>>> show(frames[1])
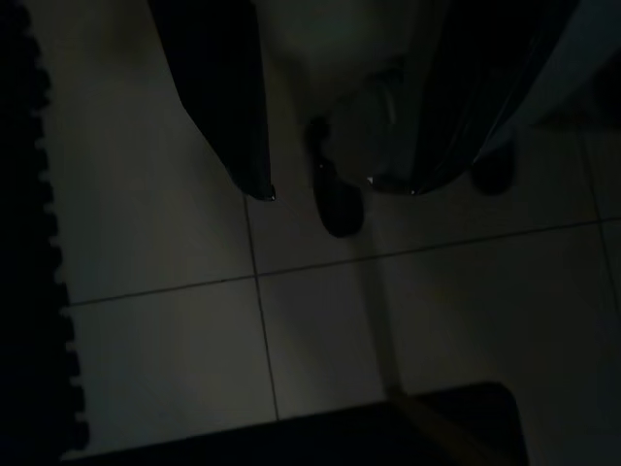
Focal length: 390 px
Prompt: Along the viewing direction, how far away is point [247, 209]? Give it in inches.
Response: 24.3

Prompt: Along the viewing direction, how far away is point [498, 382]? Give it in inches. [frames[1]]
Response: 24.3

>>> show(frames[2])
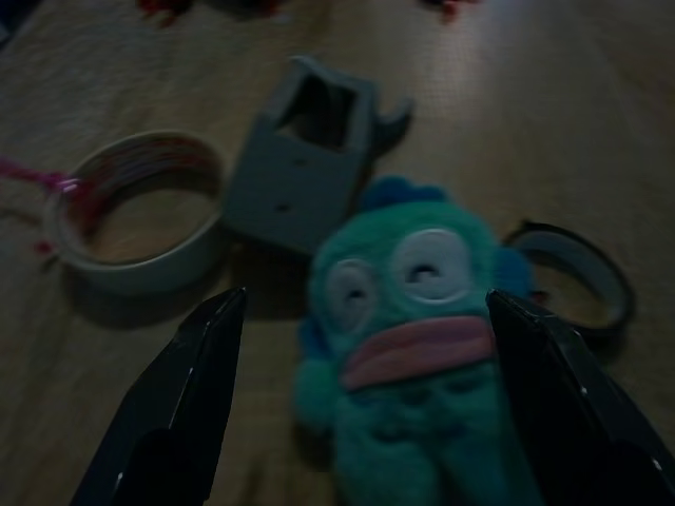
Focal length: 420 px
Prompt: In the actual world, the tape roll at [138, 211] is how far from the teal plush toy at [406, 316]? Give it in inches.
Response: 6.2

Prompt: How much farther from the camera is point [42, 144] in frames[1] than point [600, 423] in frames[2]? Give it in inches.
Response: 21.6

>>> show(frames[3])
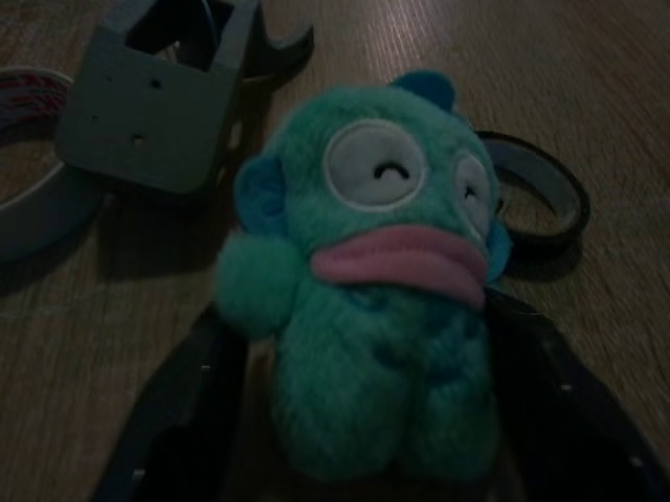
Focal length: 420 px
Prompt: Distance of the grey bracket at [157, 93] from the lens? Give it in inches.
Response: 5.0

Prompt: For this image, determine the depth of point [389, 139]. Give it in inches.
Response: 3.5

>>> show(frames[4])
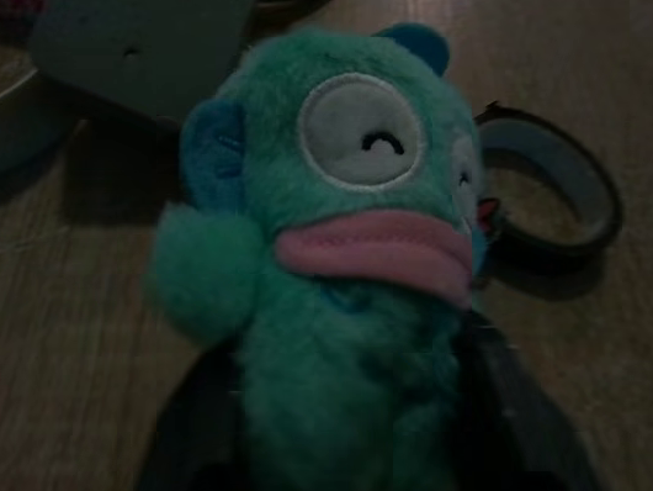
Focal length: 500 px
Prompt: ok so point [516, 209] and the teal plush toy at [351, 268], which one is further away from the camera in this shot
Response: point [516, 209]

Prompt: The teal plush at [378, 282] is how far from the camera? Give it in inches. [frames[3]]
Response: 3.3

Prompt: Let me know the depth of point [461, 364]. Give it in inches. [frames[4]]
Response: 3.3

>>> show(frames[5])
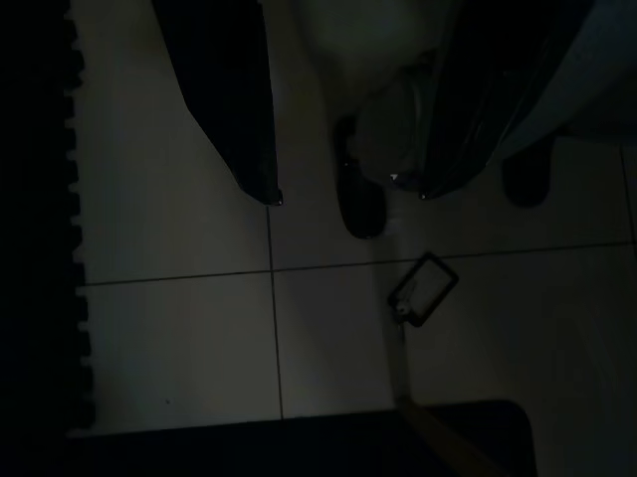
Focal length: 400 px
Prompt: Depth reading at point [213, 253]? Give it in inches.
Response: 24.5

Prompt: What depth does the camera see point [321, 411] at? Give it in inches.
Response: 23.7

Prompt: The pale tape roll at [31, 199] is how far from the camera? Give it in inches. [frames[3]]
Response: 5.2

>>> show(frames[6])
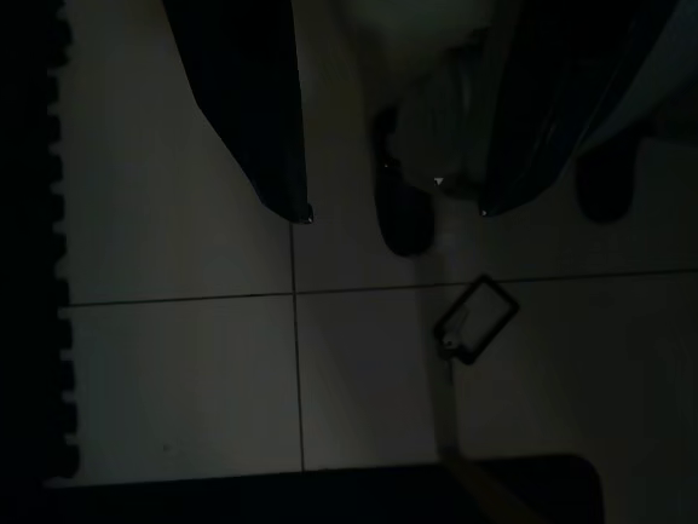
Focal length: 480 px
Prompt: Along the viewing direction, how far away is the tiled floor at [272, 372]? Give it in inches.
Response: 24.4

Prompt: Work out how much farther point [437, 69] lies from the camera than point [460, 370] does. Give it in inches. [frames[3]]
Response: 4.2

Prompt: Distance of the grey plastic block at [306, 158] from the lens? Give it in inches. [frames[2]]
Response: 6.8

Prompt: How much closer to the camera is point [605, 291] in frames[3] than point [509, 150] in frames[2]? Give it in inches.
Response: 3.3

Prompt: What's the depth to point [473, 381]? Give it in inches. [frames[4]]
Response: 3.2

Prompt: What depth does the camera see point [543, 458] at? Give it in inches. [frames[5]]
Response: 23.8

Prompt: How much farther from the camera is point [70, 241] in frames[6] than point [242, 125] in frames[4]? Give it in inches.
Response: 21.4

